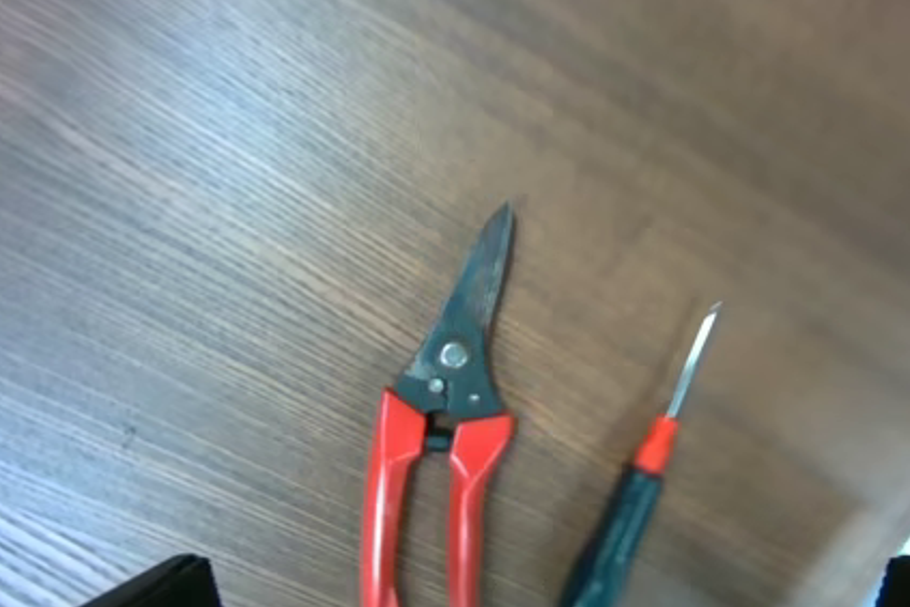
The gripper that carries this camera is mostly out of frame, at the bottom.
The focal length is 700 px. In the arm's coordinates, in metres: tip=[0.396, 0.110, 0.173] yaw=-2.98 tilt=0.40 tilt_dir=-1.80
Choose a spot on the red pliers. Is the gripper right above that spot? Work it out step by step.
Red pliers: pixel (446, 414)
Spot straight below the gripper: (479, 389)
Error right in the picture: about -0.013 m
Error up in the picture: about -0.010 m
Picture right, in the arm's axes = (cos(yaw), sin(yaw)) = (cos(-2.98), sin(-2.98)) = (-0.987, -0.161)
Picture up, in the arm's axes = (-sin(yaw), cos(yaw)) = (0.161, -0.987)
Move = error right * picture right + error up * picture up = -0.013 * (-0.987, -0.161) + (-0.010) * (0.161, -0.987) = (0.011, 0.012) m
Goal = tip + move = (0.396, 0.110) + (0.011, 0.012) = (0.407, 0.122) m
Distance to move = sqrt(0.011^2 + 0.012^2) = 0.016 m
Lined up (within 0.02 m)? 0.016 < 0.02, so yes
